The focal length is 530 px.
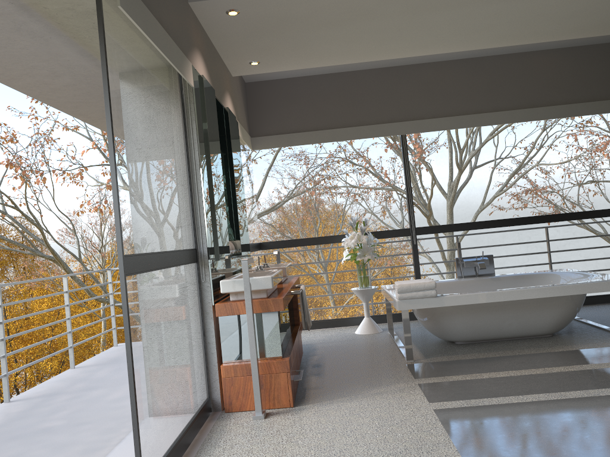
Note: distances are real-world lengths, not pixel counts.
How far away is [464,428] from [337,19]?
122 inches

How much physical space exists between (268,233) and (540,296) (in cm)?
3225

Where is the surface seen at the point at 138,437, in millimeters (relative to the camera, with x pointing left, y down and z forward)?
(699, 901, 2218)

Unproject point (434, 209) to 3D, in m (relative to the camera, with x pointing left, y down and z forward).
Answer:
(-1.90, -0.20, 7.75)

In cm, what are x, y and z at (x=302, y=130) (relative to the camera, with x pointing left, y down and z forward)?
(2, -110, 626)

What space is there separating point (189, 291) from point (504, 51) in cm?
443

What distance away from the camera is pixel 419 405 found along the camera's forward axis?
3211 millimetres

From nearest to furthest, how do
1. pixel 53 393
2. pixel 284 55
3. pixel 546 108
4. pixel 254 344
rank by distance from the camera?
pixel 254 344 < pixel 53 393 < pixel 284 55 < pixel 546 108

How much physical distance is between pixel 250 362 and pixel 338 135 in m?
3.46

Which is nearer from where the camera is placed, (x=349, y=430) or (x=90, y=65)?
(x=349, y=430)

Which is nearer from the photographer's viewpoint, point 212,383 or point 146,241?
point 212,383

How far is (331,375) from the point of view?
4090mm

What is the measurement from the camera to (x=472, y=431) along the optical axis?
2.74 meters

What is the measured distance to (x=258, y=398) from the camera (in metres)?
3.27

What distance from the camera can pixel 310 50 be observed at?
4.82 metres

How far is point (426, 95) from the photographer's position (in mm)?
6199

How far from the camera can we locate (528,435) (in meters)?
2.62

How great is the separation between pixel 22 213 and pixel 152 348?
10.2 metres

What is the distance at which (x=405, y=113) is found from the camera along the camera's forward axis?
6.21 m

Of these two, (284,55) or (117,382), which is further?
(284,55)

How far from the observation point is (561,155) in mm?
7910

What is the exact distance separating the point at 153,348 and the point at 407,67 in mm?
4197

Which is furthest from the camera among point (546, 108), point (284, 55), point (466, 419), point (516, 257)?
point (516, 257)
